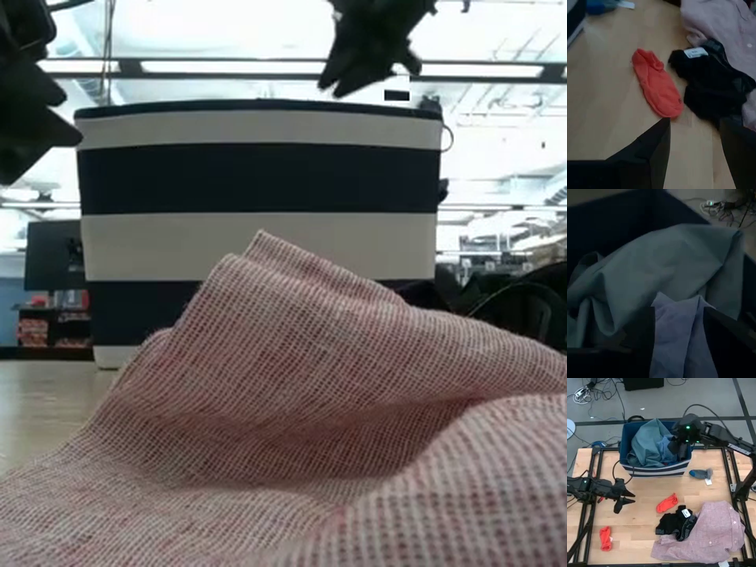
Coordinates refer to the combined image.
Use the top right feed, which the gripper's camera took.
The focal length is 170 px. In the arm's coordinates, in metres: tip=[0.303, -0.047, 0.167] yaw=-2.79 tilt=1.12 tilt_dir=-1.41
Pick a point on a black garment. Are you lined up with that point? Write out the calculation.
Black garment: pixel (713, 83)
Spot straight below the gripper: (643, 188)
Error right in the picture ≈ 0.107 m
Error up in the picture ≈ 0.193 m
Picture right, in the arm's axes = (cos(yaw), sin(yaw)) = (cos(-2.79), sin(-2.79)) = (-0.939, -0.344)
Picture up, in the arm's axes = (-sin(yaw), cos(yaw)) = (0.344, -0.939)
Move = error right × picture right + error up × picture up = 0.107 × (-0.939, -0.344) + 0.193 × (0.344, -0.939) = (-0.034, -0.218) m
New position = tip + move = (0.303, -0.047) + (-0.034, -0.218) = (0.269, -0.265) m
Length of the move = √((-0.034)² + (-0.218)²) = 0.221 m
Lined up (within 0.02 m)? 0.221 ≥ 0.02, so no
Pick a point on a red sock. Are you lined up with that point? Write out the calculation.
Red sock: pixel (656, 83)
Spot straight below the gripper: (643, 188)
Error right in the picture ≈ -0.006 m (as if seen from straight overhead; perspective puts the point's pixel right of the landing spot)
Error up in the picture ≈ 0.176 m
Picture right, in the arm's axes = (cos(yaw), sin(yaw)) = (cos(-2.79), sin(-2.79)) = (-0.939, -0.344)
Picture up, in the arm's axes = (-sin(yaw), cos(yaw)) = (0.344, -0.939)
Move = error right × picture right + error up × picture up = -0.006 × (-0.939, -0.344) + 0.176 × (0.344, -0.939) = (0.066, -0.163) m
New position = tip + move = (0.303, -0.047) + (0.066, -0.163) = (0.369, -0.210) m
Length of the move = √(0.066² + (-0.163)²) = 0.176 m
Lined up (within 0.02 m)? 0.176 ≥ 0.02, so no
